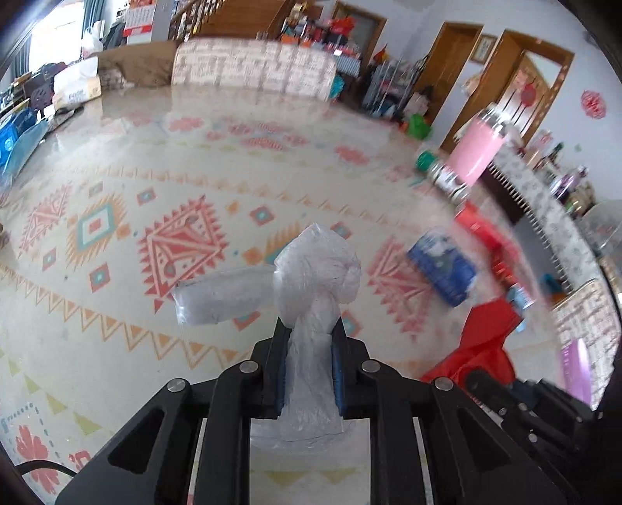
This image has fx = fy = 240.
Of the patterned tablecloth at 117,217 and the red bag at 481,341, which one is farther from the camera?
The patterned tablecloth.
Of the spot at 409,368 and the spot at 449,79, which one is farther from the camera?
The spot at 449,79.
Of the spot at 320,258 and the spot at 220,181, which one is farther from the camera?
The spot at 220,181.
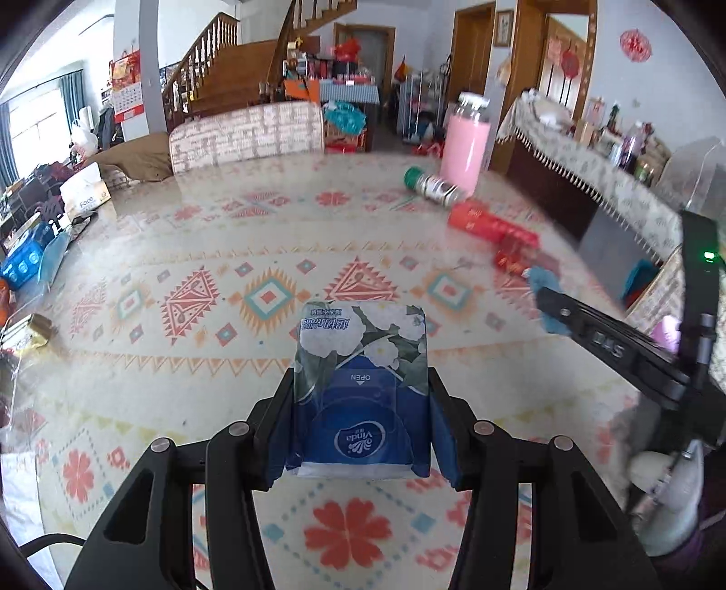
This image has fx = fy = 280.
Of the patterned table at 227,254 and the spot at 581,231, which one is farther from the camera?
The spot at 581,231.
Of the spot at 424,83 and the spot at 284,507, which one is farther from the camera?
The spot at 424,83.
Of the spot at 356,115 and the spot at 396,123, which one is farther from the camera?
The spot at 396,123.
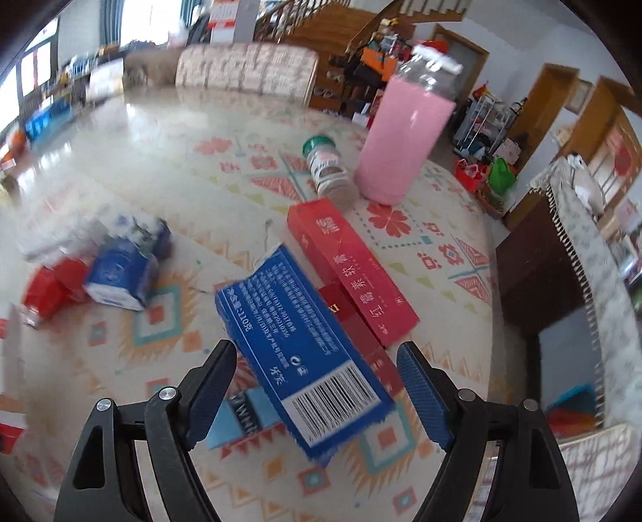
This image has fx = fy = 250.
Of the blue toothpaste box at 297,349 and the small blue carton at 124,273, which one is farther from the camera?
The small blue carton.
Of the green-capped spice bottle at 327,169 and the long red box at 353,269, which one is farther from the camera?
The green-capped spice bottle.
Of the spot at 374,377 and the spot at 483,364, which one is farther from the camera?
The spot at 483,364.
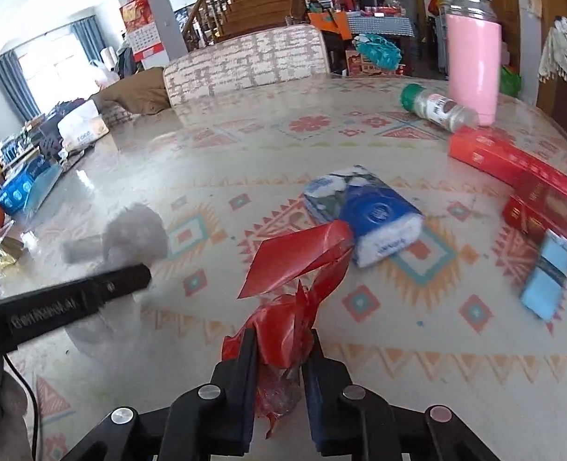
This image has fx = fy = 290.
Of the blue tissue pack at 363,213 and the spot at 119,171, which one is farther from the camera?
The spot at 119,171.
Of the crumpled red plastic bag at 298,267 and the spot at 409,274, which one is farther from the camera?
The spot at 409,274.
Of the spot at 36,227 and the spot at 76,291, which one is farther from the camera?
The spot at 36,227.
